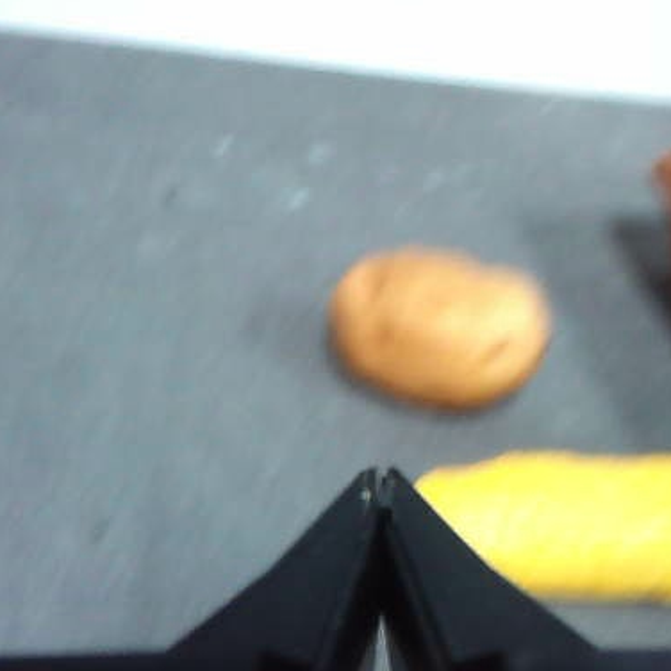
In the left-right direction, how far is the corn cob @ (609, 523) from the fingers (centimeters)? 7.4 centimeters right
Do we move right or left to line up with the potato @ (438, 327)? right
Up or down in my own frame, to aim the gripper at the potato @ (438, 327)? down
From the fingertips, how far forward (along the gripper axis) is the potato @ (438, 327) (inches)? approx. 7.3 inches
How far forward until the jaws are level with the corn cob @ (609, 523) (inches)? approx. 4.3 inches
